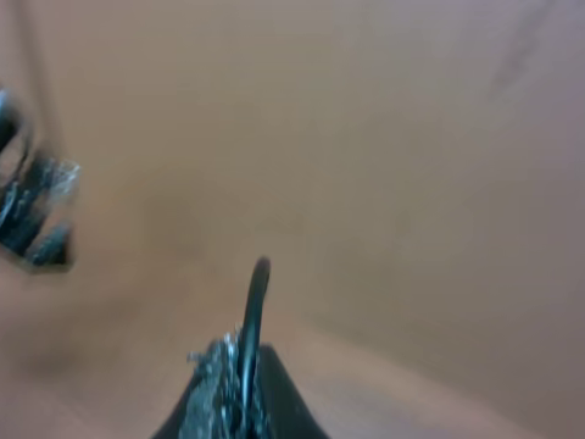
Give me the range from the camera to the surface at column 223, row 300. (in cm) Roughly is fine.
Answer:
approximately 85 centimeters
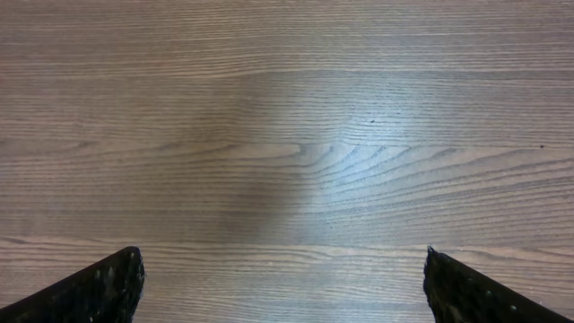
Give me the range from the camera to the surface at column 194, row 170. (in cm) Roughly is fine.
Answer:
approximately 36 centimeters
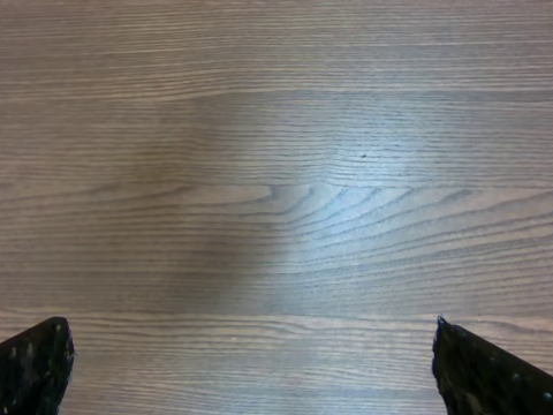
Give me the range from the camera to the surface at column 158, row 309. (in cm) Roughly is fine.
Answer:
approximately 35 centimeters
